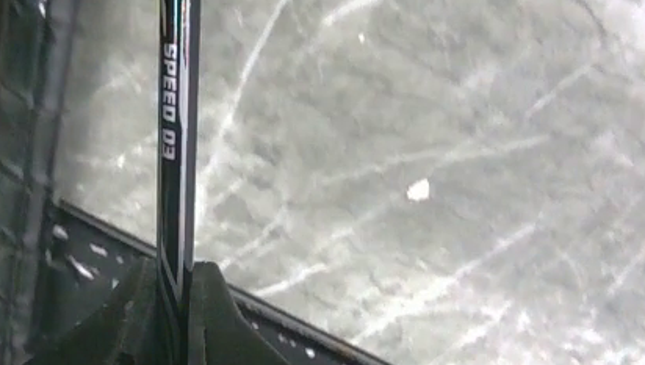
> Which of the point at (273, 69) and the point at (589, 60) is the camera farther from?
the point at (589, 60)
> Depth of the point at (310, 259) from the viewer? (Unit: cm)
28.1 cm
> Give me the depth of the point at (371, 188). (Unit: cm)
27.7 cm
> depth from camera for the point at (389, 149)
(Unit: cm)
27.2 cm
> depth from camera for the point at (446, 39)
(Unit: cm)
26.1 cm
> If you stretched a string from the point at (299, 85) straight to the point at (389, 149), how long would it be? (Unit: cm)
4.6 cm
> How far does the point at (299, 85) lie from the point of view of this shot? (Unit: cm)
25.0 cm
